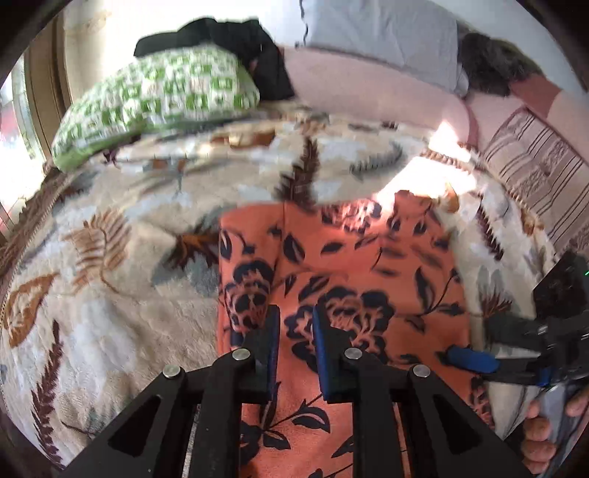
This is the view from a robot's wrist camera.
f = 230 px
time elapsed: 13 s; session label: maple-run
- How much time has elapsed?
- 13 seconds have elapsed.
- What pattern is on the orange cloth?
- It has a dark pattern of flowers and leafy stems.
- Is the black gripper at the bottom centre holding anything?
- No, its jaws are open and nothing appears to be gripped between them.
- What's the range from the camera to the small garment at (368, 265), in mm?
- 180 mm
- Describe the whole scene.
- A cloth lies on a soft, pale cover printed with ferns and leaves, with pillows and other fabrics piled towards the back. An open black gripper reaches in from the bottom, and a hand holding another black device is at the right edge. Bright light falls on part of the cover.
